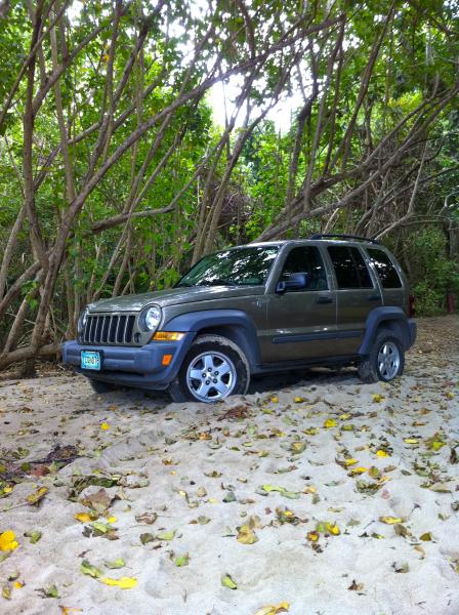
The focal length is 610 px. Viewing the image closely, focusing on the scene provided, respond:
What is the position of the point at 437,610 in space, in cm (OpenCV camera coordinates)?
(84, 122, 246)

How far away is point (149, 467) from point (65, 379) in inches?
184

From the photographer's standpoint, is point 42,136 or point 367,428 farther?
point 42,136

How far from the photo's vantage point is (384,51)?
37.2 ft

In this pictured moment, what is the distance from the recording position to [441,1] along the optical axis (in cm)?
881

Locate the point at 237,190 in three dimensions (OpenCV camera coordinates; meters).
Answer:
(0.20, -3.05, 15.82)

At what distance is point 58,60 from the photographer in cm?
871

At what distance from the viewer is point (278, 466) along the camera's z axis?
423 centimetres

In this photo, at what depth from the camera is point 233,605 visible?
2555 millimetres

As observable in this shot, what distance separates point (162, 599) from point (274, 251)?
4.63m

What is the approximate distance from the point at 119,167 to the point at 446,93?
240 inches

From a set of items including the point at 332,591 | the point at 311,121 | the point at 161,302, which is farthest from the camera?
the point at 311,121

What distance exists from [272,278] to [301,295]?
0.42 meters

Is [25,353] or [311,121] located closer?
[25,353]

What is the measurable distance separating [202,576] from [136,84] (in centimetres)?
683

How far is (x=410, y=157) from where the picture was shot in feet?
49.0

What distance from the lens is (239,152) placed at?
9555mm

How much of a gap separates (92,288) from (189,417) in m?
5.52

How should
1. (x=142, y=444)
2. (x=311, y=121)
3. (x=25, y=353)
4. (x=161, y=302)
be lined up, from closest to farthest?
(x=142, y=444), (x=161, y=302), (x=25, y=353), (x=311, y=121)

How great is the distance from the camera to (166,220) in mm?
9797

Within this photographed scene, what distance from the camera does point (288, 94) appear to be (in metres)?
10.0

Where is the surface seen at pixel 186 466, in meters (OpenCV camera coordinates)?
(-0.30, 1.11, 4.26)
